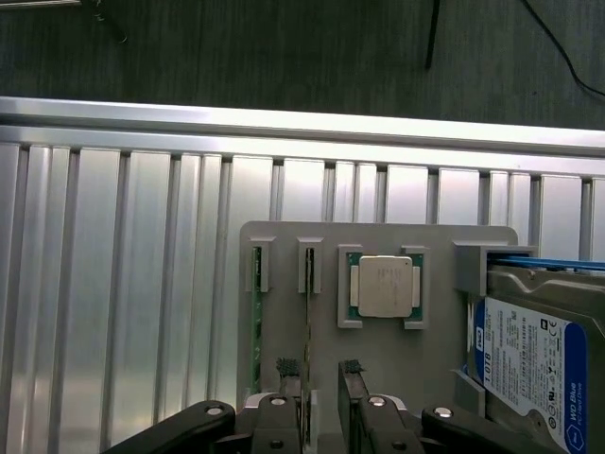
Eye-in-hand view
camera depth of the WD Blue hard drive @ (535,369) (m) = 0.190
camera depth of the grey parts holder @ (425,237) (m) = 0.278
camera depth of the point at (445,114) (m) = 1.152
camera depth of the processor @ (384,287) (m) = 0.262
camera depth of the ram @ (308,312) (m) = 0.264
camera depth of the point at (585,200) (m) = 0.289
